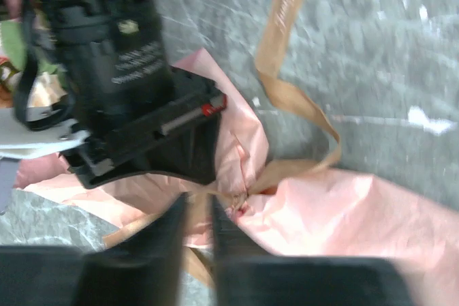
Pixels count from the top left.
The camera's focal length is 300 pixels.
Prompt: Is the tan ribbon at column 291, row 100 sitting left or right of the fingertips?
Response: right

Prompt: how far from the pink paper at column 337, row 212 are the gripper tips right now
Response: 0.111 m

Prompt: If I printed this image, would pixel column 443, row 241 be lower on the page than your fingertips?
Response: yes

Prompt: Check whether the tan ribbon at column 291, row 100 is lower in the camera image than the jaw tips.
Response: no

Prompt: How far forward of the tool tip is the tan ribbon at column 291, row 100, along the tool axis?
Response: 0.118 m

